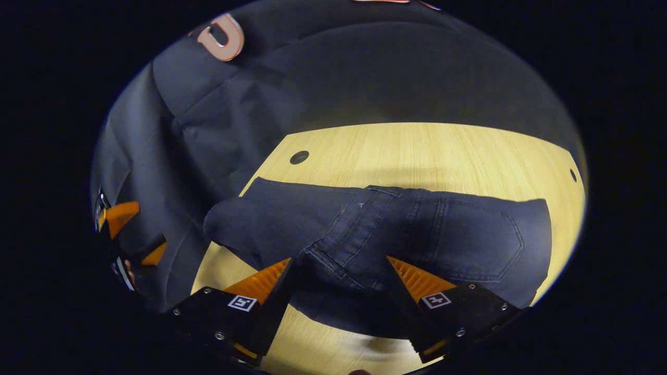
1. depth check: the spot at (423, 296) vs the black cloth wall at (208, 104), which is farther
The black cloth wall at (208, 104).
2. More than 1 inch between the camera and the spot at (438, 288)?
Yes.
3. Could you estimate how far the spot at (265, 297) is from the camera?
~3.1 inches.
